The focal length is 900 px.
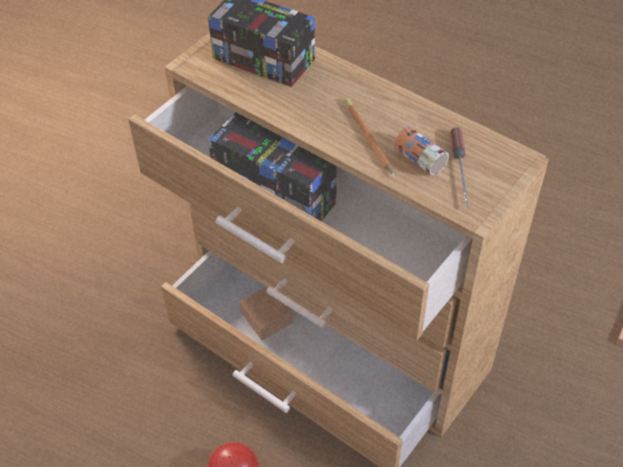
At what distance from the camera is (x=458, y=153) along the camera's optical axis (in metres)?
1.116

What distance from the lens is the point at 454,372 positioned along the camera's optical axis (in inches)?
50.38

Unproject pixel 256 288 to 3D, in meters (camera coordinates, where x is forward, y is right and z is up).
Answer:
(1.605, -0.098, -0.098)

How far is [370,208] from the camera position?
1.236 metres

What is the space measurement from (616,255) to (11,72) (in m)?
1.341

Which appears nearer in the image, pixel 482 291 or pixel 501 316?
pixel 482 291

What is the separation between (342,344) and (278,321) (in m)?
0.115

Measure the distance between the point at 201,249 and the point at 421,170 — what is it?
1.810 feet

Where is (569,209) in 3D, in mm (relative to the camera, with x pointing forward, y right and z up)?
(1733, 493, 45)

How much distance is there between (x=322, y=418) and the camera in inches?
55.48

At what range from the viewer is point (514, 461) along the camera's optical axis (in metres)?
1.408

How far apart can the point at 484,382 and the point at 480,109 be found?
25.98 inches

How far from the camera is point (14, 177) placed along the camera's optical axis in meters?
1.807

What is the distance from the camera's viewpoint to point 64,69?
79.39 inches

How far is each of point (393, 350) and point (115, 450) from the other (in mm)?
475

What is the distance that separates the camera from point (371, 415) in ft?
4.736

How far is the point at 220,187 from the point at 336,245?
0.614 ft

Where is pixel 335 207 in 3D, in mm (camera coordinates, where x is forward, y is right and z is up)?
(1238, 32, 36)

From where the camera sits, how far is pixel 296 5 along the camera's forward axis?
2.152 m
